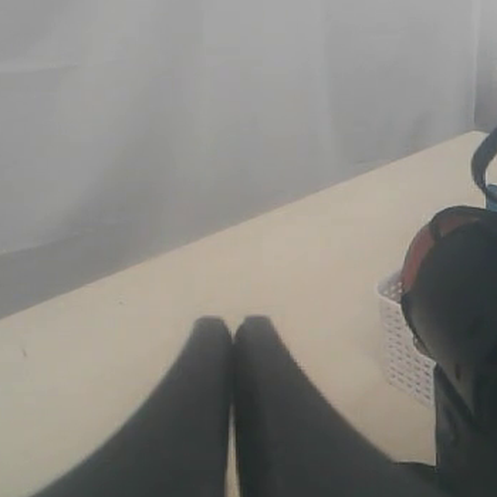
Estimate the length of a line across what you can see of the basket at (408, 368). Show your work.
Physical span ≈ 10.1 cm
Opposite edges: (378, 285), (422, 402)
Span in the image = sqrt((422 - 378)^2 + (402 - 285)^2) = 125 px
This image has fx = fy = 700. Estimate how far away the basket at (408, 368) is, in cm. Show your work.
Distance from the camera = focal length * physical span / span in the image = 700 * 10.1 / 125 = 56.6 cm
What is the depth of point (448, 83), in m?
1.424
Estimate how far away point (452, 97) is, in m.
1.445
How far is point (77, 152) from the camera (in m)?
1.028
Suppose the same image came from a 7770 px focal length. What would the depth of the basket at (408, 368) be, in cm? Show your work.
Distance from the camera = focal length * physical span / span in the image = 7770 * 10.1 / 125 = 627.8 cm
